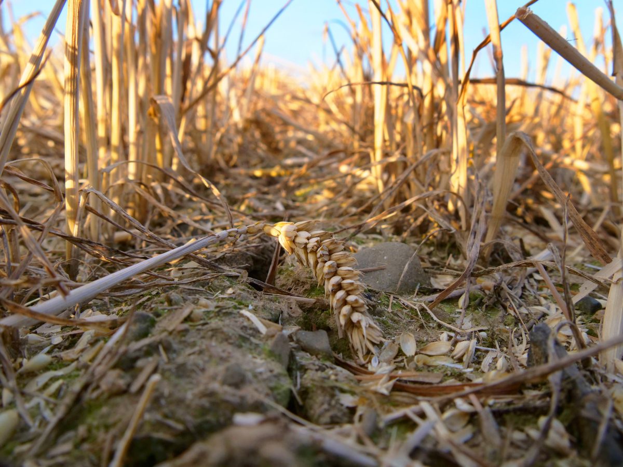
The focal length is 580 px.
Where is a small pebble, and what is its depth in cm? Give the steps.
Pixel: (315, 343)
Opposite edges: (296, 332), (333, 353)
Size in the image = sqrt((333 - 296)^2 + (353 - 332)^2) = 43 px
Physical size ≈ 1.9 cm
Distance = focal length * physical size / size in the image = 580 * 1.9 / 43 = 25.6 cm
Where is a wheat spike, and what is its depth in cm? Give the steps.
Pixel: (332, 279)
Opposite edges: (293, 223), (373, 351)
Size in the image = sqrt((373 - 293)^2 + (351 - 223)^2) = 151 px
Physical size ≈ 7.1 cm
Distance = focal length * physical size / size in the image = 580 * 7.1 / 151 = 27.3 cm
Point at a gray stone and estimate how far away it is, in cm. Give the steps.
Pixel: (392, 268)
Opposite edges: (354, 255), (430, 280)
Size in the image = sqrt((430 - 354)^2 + (280 - 255)^2) = 80 px
Physical size ≈ 4.7 cm
Distance = focal length * physical size / size in the image = 580 * 4.7 / 80 = 34.1 cm
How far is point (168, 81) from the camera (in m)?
0.470
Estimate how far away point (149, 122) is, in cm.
43.3
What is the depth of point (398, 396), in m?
0.242
